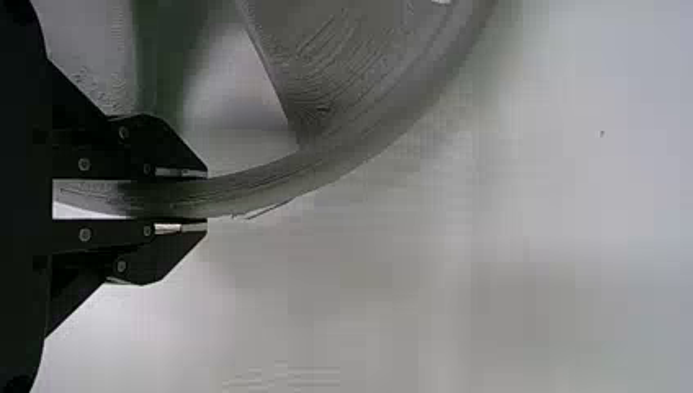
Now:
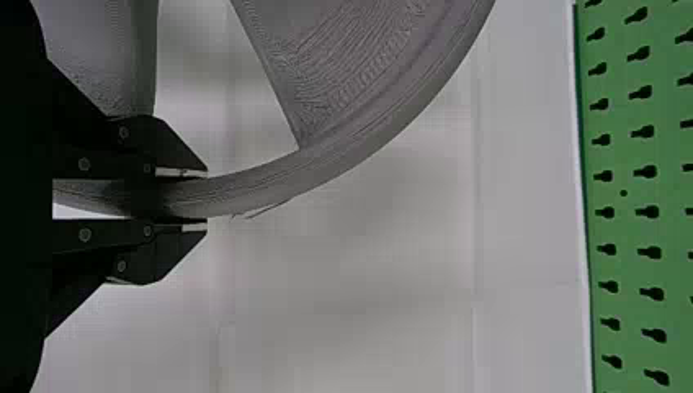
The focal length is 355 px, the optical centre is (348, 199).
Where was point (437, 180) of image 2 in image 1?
out of view
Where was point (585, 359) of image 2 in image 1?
out of view
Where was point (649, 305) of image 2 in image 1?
out of view
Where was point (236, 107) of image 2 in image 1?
[485, 72]
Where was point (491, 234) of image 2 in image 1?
out of view
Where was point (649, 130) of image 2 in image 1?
out of view
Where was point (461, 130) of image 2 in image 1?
out of view
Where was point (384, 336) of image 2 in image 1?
out of view
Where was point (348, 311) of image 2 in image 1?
out of view
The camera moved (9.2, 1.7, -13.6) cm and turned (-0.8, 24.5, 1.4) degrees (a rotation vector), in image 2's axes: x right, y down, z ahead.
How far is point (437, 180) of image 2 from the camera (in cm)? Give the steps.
In image 1: out of view, so can't triangulate
Depth by eye ≈ 40.5 cm
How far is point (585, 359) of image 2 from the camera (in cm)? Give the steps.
In image 1: out of view, so can't triangulate
Depth by eye ≈ 48.4 cm
